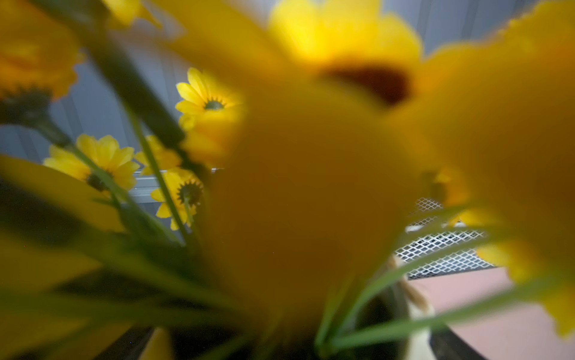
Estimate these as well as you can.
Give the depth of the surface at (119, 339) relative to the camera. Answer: 6.4 cm
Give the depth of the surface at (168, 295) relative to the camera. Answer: 7.5 cm
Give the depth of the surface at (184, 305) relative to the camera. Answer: 7.5 cm
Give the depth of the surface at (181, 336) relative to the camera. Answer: 7.3 cm
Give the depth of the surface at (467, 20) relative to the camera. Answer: 22.7 cm
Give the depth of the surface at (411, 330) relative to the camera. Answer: 6.7 cm
